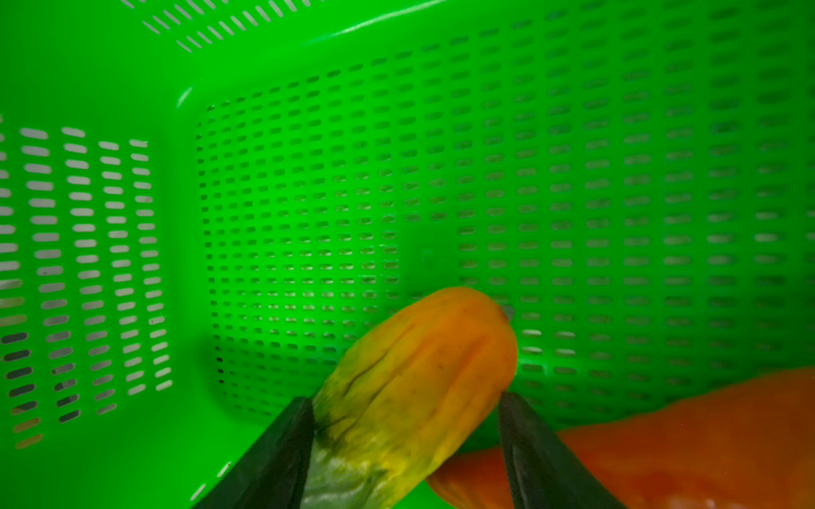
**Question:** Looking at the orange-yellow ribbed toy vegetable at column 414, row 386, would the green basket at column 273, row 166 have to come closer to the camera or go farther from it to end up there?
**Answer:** closer

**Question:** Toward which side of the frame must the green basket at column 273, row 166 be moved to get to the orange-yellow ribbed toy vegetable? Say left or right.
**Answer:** right

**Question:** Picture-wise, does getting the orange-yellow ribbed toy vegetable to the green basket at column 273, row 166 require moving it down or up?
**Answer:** up

